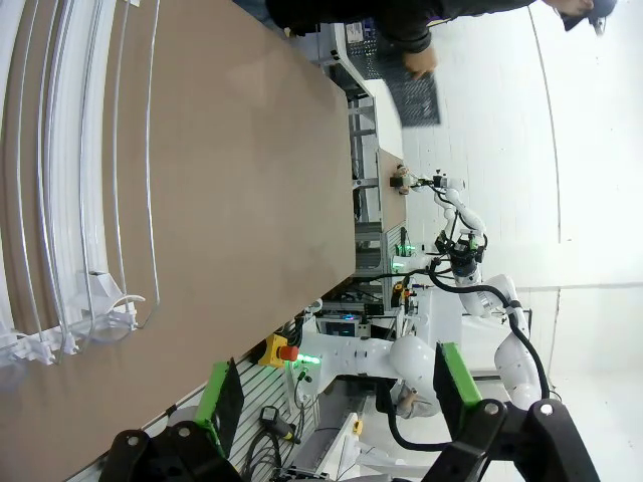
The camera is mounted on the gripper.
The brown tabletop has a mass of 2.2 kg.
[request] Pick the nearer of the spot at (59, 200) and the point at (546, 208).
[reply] Should be the spot at (59, 200).
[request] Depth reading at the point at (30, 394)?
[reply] Depth: 0.225 metres.
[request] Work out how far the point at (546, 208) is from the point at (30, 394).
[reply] Approximately 4.425 metres.
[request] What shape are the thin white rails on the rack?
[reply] Long and thin, like rods
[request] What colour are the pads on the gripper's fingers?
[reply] The pads are bright green and black.
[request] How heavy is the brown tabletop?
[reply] The brown tabletop has a mass of 2.2 kg.
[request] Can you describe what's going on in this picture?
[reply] The view is turned sideways and shows a workshop or lab with a large brown tabletop and white robot arms with black cables. Black gripper fingers reach in at one edge, and a person in dark clothing is at another edge near a dark perforated object. A white rack with thin rails lies across part of the tabletop.
